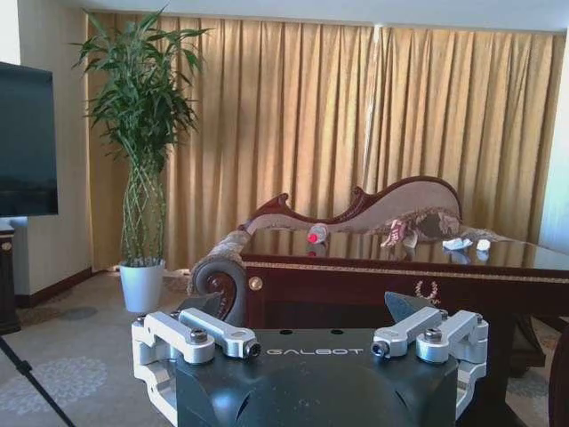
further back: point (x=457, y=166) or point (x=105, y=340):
Point (x=457, y=166).
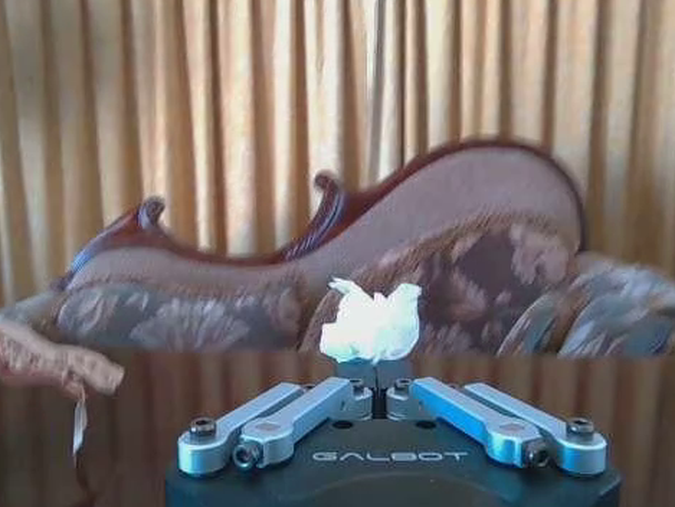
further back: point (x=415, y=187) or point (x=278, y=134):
Point (x=278, y=134).
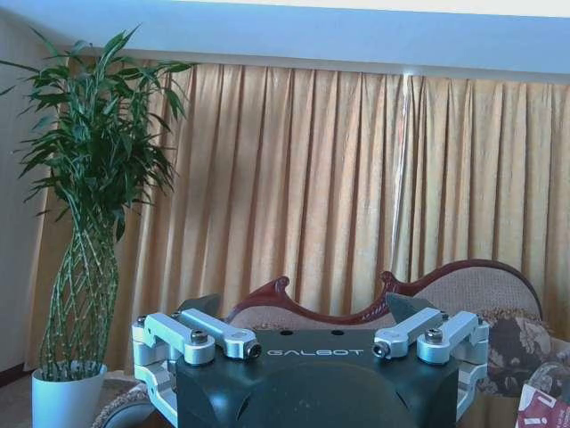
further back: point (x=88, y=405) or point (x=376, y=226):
Point (x=376, y=226).
